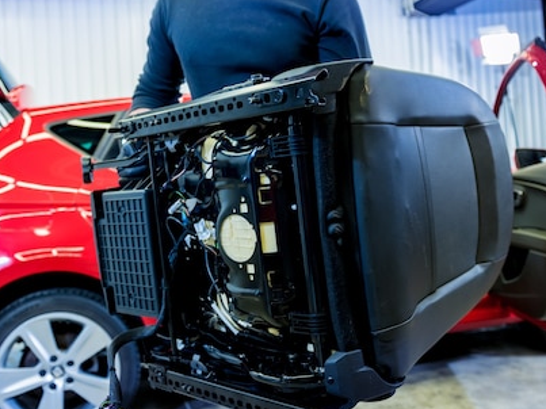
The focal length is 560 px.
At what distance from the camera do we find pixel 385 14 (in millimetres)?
5589

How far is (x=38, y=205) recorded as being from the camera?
78.7 inches

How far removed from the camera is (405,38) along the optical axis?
565 cm

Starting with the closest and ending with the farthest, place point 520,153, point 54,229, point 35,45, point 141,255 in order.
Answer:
1. point 141,255
2. point 54,229
3. point 520,153
4. point 35,45

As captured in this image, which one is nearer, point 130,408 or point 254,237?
point 254,237

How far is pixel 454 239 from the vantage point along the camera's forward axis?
0.95 m

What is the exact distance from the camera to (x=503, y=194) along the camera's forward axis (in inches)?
44.3

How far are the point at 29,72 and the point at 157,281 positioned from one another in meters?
4.27

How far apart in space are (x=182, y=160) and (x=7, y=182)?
1.37 metres

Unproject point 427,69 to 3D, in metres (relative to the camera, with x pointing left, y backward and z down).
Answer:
(-1.57, -5.73, -1.37)

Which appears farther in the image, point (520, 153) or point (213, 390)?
point (520, 153)

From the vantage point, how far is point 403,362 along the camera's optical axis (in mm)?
814

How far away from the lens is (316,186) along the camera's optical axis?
0.75 meters

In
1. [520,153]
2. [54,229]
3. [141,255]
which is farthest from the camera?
[520,153]

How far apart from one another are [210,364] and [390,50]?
5.19 m

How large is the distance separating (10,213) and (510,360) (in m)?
2.27

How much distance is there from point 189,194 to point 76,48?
427 cm

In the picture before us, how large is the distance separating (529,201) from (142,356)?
6.17ft

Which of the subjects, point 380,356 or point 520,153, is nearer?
point 380,356

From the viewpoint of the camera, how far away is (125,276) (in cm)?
100

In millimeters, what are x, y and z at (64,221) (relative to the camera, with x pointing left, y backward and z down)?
(744, -2000, 60)

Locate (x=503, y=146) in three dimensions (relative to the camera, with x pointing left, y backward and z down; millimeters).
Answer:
(-470, -1159, -118)

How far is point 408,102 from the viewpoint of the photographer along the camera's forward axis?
0.85m
